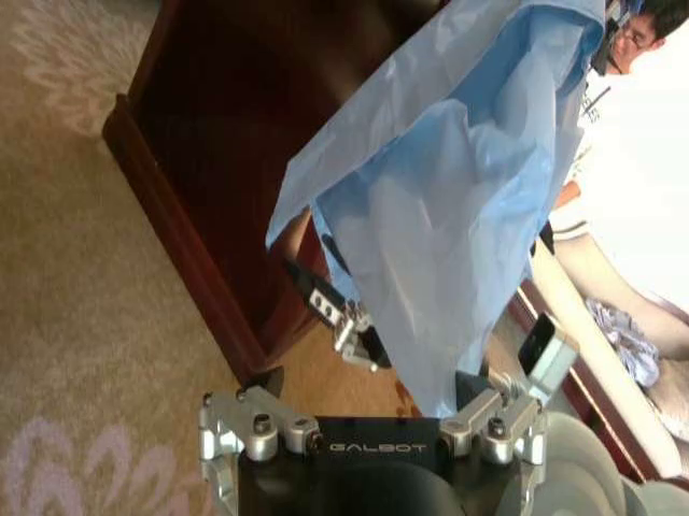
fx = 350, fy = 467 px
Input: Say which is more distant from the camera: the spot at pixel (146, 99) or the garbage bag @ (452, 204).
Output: spot at pixel (146, 99)
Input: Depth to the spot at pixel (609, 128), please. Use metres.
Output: 2.199
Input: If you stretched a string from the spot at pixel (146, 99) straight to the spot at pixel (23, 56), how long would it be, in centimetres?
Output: 20.9
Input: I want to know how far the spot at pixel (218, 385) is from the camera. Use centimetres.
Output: 56.6
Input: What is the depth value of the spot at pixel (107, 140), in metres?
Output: 0.634
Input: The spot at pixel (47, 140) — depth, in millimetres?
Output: 559
